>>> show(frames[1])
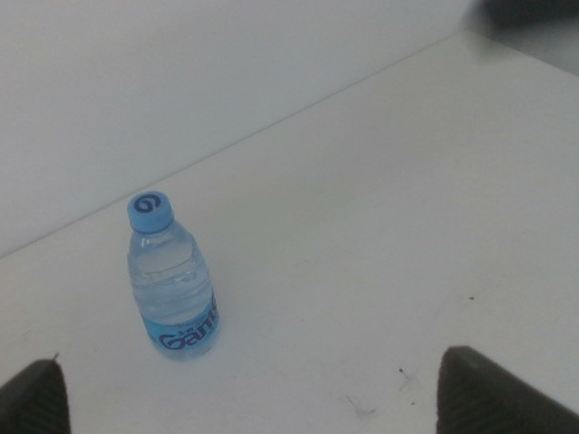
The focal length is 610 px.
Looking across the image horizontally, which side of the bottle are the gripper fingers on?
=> right
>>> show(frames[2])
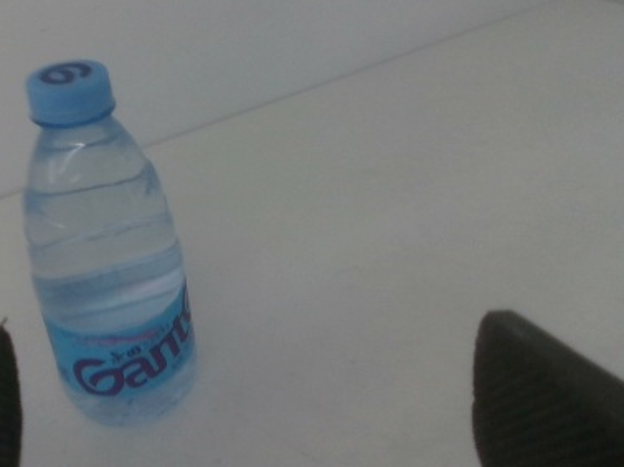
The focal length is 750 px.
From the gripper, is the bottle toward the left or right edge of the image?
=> left
